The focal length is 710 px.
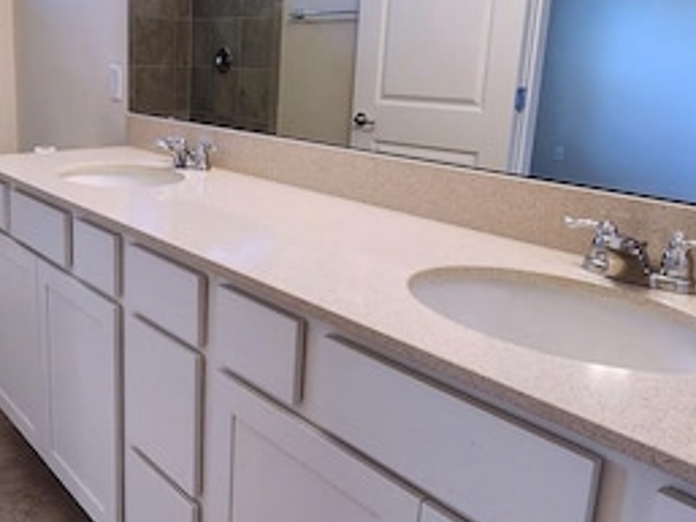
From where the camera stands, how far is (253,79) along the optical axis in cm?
194

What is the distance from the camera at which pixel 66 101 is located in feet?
7.81

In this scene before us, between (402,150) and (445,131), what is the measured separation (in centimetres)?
12

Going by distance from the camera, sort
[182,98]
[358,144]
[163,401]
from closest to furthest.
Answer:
[163,401]
[358,144]
[182,98]

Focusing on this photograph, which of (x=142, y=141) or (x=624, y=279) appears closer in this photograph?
(x=624, y=279)

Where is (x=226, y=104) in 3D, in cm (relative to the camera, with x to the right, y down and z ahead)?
(-36, -46, 202)

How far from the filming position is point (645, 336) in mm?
1111

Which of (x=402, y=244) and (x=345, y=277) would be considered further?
(x=402, y=244)

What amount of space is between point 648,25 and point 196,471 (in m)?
1.04

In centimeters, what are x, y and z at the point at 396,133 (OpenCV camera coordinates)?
(10, -29, 161)

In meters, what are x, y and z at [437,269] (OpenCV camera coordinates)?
(0.13, 0.01, 1.16)

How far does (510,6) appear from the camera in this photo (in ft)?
4.52

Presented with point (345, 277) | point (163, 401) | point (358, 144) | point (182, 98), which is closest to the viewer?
point (345, 277)

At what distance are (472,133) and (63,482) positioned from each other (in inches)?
49.8

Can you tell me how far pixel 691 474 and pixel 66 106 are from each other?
227 centimetres

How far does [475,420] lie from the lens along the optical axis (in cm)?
82

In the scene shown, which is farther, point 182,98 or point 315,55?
point 182,98

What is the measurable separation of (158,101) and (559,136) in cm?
137

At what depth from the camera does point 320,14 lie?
1741 mm

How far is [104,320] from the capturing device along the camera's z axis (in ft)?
4.61

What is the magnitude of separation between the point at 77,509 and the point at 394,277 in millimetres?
1209

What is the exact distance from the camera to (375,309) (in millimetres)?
945

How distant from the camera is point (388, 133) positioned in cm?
162
